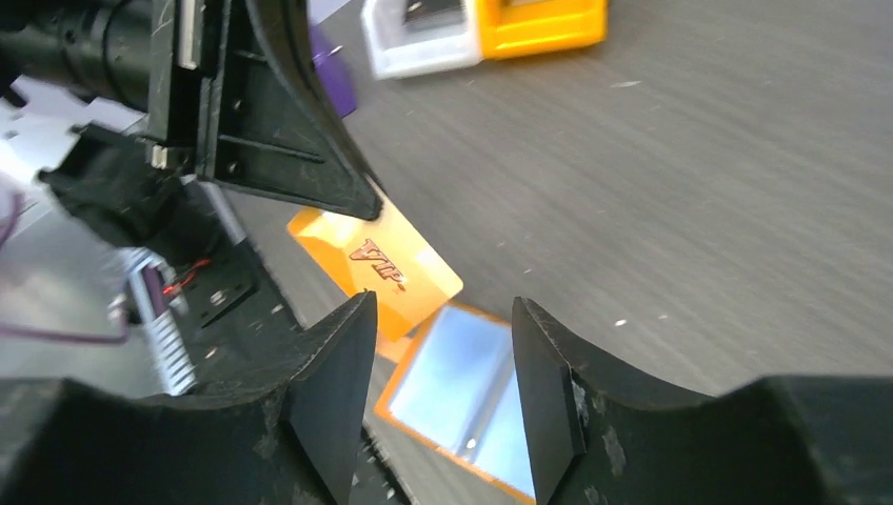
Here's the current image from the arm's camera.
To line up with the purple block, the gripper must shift left.
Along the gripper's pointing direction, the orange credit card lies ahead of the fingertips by 0.06 metres.
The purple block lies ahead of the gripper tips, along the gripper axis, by 0.38 metres.
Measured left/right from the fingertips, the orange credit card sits 0.03 metres left.
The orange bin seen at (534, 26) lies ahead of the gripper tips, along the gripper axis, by 0.37 metres.
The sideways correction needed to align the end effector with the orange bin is 0.08 metres right.
